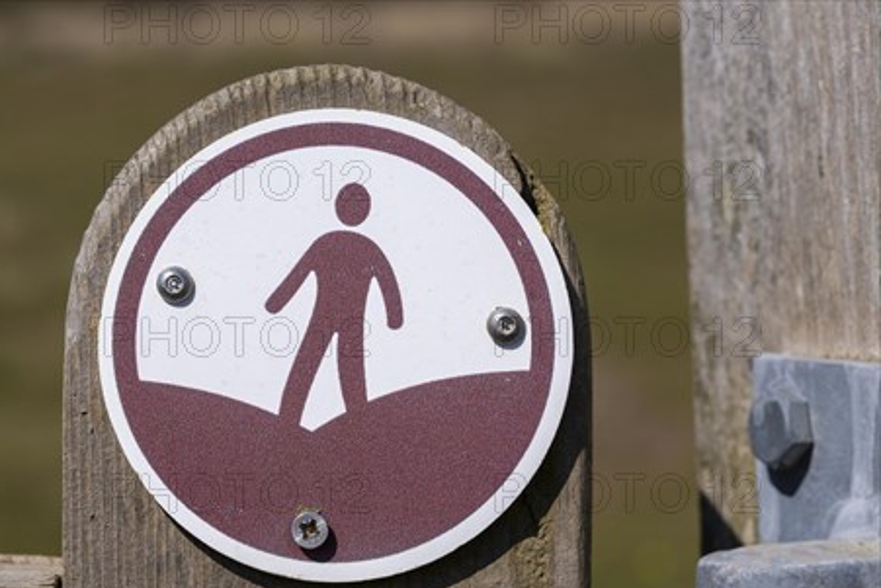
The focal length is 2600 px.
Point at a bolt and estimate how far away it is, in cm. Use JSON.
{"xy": [780, 432], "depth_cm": 56.9}
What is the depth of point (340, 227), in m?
0.474
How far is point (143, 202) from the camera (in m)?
0.476
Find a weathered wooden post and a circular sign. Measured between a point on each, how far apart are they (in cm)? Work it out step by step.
Weathered wooden post: pixel (344, 448), depth ≈ 47.3 cm
Circular sign: pixel (336, 344), depth ≈ 47.2 cm
Gap in the image plane ≈ 1.9 cm
Depth gap = 47.3 - 47.2 = 0.1 cm
Straight-line distance = sqrt(gap in the image plane^2 + depth gap^2) = sqrt(1.9^2 + 0.1^2) = 1.9 cm
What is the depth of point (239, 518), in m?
0.473
